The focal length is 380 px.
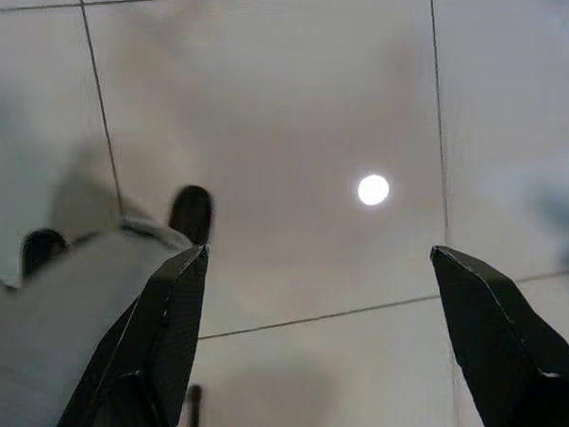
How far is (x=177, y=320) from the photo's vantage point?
8.4 centimetres

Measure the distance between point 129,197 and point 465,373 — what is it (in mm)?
627

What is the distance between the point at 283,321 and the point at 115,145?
0.424m

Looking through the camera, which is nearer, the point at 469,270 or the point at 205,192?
the point at 469,270

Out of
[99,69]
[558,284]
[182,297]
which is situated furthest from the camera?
[558,284]

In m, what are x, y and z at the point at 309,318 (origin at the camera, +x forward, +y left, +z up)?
(0.719, -0.046, -0.197)

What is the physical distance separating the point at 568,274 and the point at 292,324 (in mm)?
635

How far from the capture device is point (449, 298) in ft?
0.339

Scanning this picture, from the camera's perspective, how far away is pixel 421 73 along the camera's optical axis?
0.687 metres

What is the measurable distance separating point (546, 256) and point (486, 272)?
35.81 inches

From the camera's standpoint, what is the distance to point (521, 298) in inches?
3.18

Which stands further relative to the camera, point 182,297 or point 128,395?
point 182,297

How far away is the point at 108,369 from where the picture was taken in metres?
0.067

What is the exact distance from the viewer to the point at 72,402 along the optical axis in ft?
0.213

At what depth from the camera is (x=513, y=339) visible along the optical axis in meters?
0.073

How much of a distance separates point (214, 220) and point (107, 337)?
594mm

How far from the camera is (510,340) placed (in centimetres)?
7.5

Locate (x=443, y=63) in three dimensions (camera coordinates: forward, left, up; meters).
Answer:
(0.692, -0.290, 0.274)

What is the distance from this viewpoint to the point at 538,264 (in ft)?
2.710

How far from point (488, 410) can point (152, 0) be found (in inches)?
27.70

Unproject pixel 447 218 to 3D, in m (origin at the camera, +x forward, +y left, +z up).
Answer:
(0.737, -0.316, -0.010)

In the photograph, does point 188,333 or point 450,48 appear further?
point 450,48

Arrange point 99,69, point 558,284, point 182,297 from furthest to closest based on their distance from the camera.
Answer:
point 558,284, point 99,69, point 182,297
